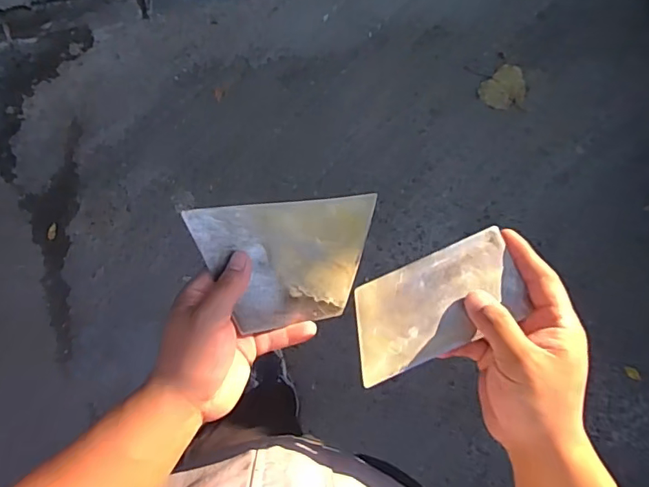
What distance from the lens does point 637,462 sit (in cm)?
136.7

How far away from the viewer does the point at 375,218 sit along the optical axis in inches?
59.19

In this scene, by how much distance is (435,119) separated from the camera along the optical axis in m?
1.531

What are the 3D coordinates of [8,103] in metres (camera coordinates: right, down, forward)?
(-0.975, -0.431, 1.465)

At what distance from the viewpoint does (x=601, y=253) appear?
146.0cm

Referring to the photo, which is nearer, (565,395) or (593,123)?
(565,395)

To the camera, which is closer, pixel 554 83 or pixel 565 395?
pixel 565 395

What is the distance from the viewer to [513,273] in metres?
0.406

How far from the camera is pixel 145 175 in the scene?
145.3cm

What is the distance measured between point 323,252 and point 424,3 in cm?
138.5

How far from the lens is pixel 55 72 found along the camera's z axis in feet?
4.869

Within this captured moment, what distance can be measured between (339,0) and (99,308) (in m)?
1.191

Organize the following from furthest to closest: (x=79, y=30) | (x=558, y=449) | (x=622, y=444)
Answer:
(x=79, y=30)
(x=622, y=444)
(x=558, y=449)

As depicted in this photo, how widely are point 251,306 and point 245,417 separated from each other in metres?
0.949

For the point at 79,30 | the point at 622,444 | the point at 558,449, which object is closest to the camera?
the point at 558,449

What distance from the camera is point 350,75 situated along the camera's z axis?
1.557 meters

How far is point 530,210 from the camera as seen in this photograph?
1491 mm

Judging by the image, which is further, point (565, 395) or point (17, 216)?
point (17, 216)

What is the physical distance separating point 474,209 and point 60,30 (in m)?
1.389

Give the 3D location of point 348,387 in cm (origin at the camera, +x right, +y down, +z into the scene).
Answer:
(6.2, 40.6, 140.6)

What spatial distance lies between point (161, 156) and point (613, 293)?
1.322m

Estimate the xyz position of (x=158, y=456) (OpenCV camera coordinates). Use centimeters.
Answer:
(-12.2, 15.6, 35.1)

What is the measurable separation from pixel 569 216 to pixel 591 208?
6.7 cm
